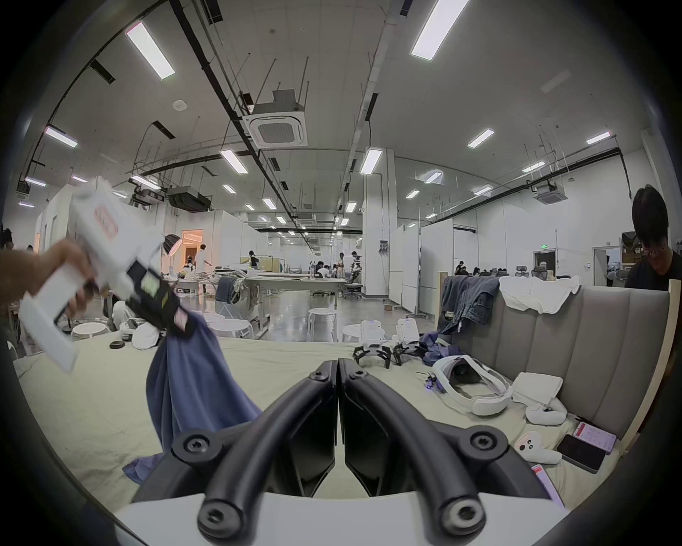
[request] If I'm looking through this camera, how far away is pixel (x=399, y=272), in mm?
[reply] about 4816mm
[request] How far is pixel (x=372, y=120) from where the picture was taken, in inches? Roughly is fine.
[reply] about 180in
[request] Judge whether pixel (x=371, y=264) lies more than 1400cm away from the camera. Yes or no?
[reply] no
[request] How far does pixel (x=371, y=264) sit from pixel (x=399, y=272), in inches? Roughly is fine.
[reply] about 57in
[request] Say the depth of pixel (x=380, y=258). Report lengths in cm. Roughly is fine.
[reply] about 613cm
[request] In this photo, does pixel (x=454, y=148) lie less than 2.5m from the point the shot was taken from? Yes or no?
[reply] no
